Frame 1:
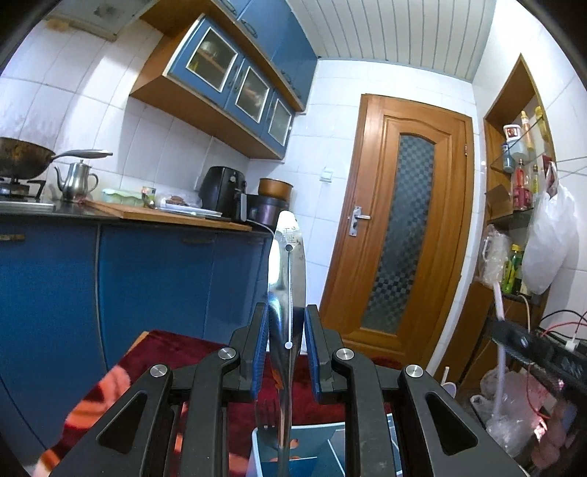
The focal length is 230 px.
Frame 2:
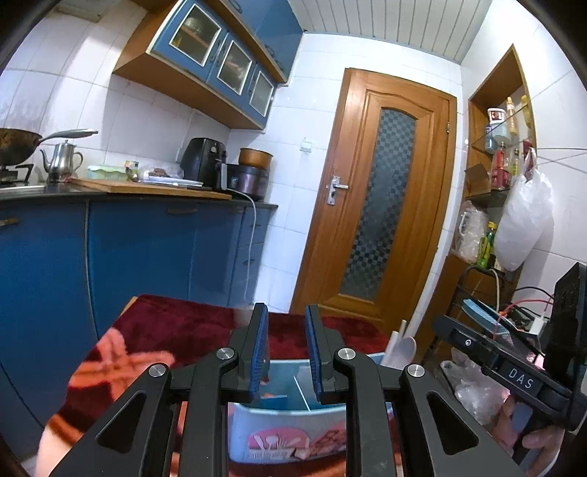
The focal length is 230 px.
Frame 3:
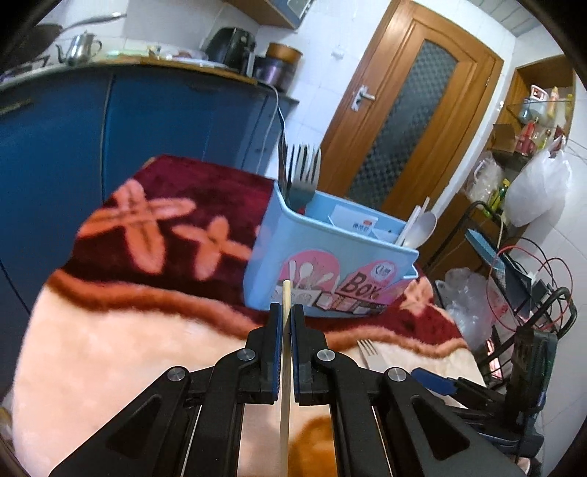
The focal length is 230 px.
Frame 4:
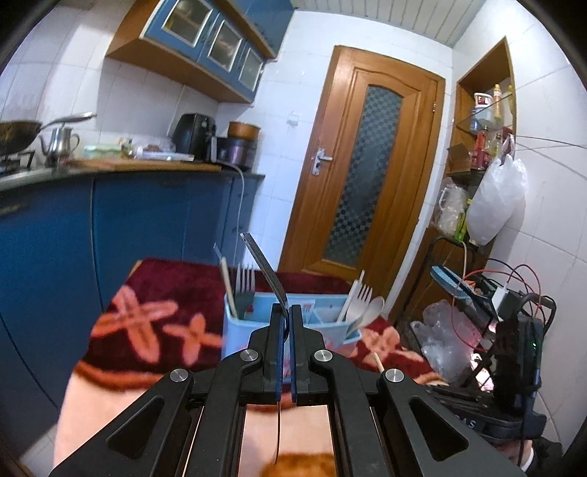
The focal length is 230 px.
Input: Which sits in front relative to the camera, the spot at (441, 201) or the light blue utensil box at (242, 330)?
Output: the light blue utensil box at (242, 330)
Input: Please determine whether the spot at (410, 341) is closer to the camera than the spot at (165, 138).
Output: yes
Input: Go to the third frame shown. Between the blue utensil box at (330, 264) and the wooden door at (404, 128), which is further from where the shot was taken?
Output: the wooden door
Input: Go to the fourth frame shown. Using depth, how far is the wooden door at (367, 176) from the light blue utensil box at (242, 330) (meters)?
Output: about 1.38 metres
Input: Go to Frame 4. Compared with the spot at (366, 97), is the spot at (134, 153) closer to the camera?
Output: yes
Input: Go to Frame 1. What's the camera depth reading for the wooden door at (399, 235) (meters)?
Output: about 1.24 metres
